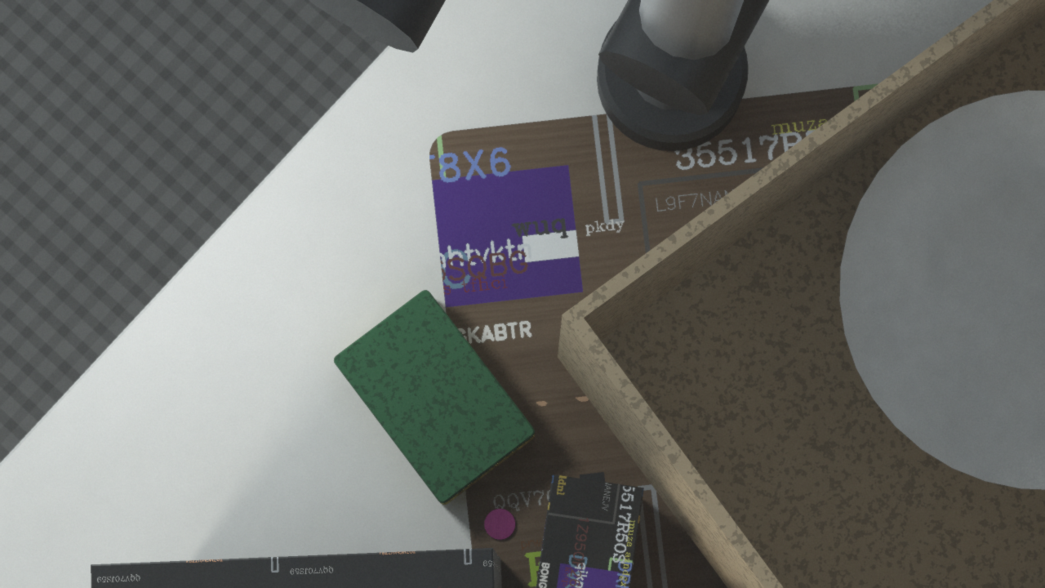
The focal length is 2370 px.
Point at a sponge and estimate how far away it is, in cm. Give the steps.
Location: (434, 397)
Edge pixels: (379, 323), (490, 470)
Size in the image = √((490 - 379)² + (470 - 323)²) = 184 px
Physical size ≈ 11.1 cm
Distance from the camera = focal length × physical size / size in the image = 2370 × 11.1 / 184 = 143.0 cm
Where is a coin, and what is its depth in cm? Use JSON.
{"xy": [500, 523], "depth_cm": 144.7}
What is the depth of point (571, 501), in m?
1.354
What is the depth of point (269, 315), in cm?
146.7
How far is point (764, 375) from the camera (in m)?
1.457
